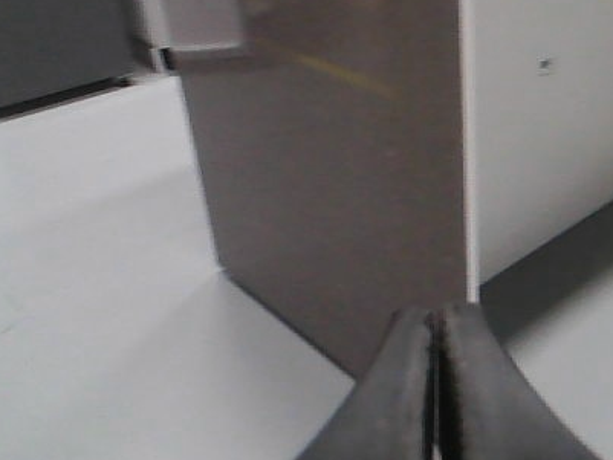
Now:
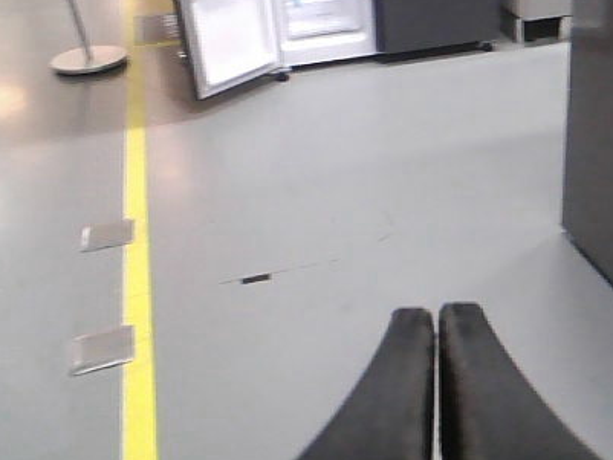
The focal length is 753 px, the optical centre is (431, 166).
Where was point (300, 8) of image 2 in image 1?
out of view
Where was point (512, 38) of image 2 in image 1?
[152, 69]
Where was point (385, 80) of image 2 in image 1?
[3, 137]
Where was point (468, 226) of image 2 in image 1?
[114, 289]
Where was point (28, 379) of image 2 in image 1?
out of view
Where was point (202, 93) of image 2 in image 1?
out of view
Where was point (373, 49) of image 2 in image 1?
out of view
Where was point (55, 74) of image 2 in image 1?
out of view
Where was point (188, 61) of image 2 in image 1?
out of view
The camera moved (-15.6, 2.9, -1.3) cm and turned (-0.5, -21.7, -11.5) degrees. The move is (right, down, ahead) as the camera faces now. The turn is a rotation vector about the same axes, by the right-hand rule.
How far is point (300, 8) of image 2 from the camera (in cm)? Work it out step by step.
Match in image 1: out of view, so can't triangulate
Estimated depth ≈ 273.9 cm
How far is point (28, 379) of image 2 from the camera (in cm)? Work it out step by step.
Match in image 1: out of view, so can't triangulate
Estimated depth ≈ 141.3 cm
